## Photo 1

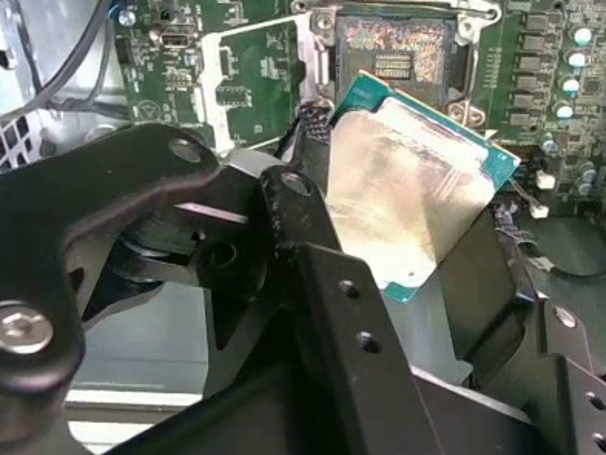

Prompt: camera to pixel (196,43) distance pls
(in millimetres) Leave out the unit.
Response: 318

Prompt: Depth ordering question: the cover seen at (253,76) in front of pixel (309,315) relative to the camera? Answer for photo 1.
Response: no

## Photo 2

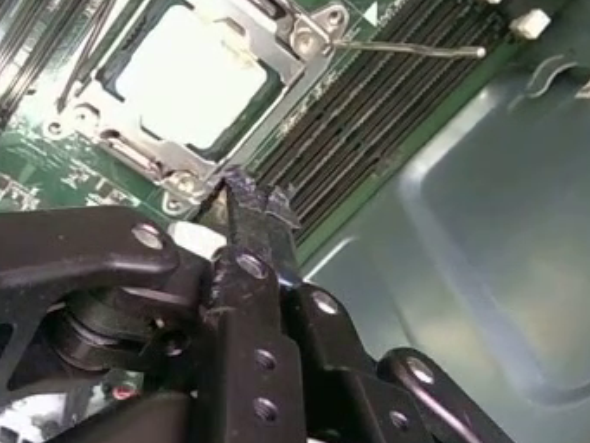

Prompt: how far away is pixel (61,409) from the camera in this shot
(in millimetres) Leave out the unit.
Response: 346

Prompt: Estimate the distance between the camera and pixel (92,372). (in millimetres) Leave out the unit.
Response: 103

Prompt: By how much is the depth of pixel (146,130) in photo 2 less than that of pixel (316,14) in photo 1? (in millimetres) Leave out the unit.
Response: 47

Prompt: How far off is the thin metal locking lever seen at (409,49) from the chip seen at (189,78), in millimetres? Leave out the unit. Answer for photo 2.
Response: 78

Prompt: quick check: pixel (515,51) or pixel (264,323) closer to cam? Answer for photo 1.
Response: pixel (264,323)

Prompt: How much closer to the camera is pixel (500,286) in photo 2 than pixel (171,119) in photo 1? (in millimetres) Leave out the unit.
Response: 126

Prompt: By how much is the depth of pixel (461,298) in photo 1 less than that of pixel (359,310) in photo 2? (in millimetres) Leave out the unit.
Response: 121

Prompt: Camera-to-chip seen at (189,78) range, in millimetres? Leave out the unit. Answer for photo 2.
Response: 242

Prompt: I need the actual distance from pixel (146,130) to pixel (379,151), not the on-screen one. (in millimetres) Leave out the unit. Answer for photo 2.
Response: 91

